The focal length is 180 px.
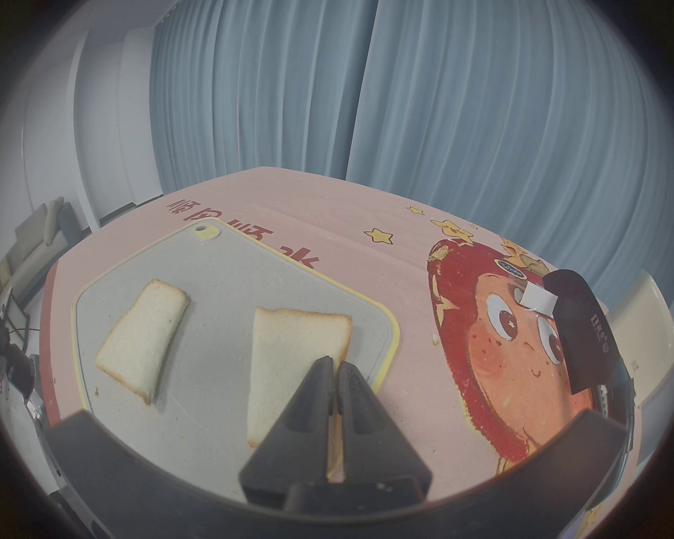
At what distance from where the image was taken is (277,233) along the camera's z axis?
199mm

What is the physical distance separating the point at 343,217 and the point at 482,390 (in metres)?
0.244

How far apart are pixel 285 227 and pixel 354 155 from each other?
0.771m

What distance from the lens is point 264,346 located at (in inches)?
3.83

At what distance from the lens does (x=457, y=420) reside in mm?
75

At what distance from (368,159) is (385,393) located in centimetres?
94.0

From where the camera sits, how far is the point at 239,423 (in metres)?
0.064

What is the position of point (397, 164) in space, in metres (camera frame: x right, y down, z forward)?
(0.279, -0.490, 0.748)

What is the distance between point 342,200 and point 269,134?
109.0cm

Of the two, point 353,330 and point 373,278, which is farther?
point 373,278

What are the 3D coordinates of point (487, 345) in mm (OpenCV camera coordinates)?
(123, 62, 116)

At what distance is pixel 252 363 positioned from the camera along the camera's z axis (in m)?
0.089

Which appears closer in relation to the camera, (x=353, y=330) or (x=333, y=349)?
(x=333, y=349)

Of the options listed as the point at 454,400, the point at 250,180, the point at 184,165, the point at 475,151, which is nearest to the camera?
the point at 454,400

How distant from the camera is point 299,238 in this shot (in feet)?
0.641

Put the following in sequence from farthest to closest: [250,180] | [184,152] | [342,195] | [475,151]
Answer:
[184,152], [475,151], [250,180], [342,195]

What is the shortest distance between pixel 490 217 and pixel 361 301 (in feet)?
3.048

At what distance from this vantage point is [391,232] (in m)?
0.237

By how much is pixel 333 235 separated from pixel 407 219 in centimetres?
14.7

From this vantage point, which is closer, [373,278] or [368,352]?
[368,352]

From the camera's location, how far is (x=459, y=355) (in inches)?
4.29

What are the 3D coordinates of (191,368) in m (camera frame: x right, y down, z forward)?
(-0.082, 0.056, 0.078)

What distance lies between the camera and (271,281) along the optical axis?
139 mm
